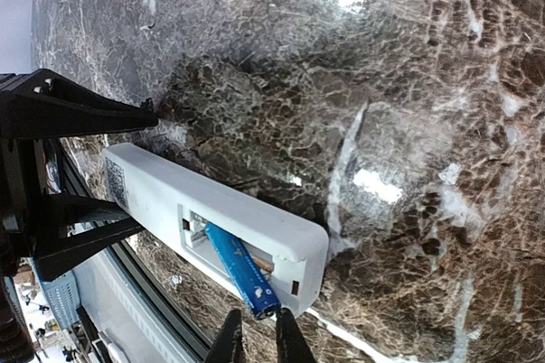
What planar nudge makes the fingers point straight at the blue battery at column 255, row 290, in inches? Digits only. Positive means right and down.
(-0.1, -0.3)
Find the depth of the blue battery at column 255, row 290. (in inches) Digits only.
3.8
